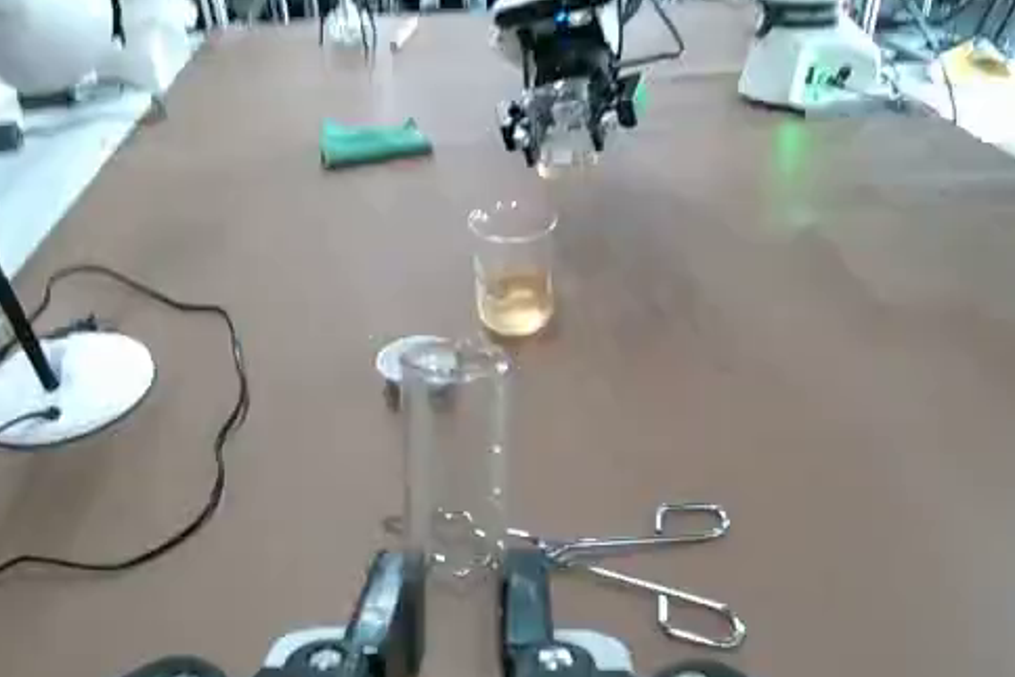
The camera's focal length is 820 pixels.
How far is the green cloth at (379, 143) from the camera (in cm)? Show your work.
True size: about 14.7 cm
Opposite edges: (319, 145), (428, 143)
Apparent size = sqrt((428 - 319)^2 + (145 - 143)^2) = 109 px
Distance = focal length * true size / apparent size = 820 * 14.7 / 109 = 110.6 cm
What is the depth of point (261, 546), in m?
0.54
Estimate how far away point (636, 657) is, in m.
0.46
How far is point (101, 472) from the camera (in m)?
0.60
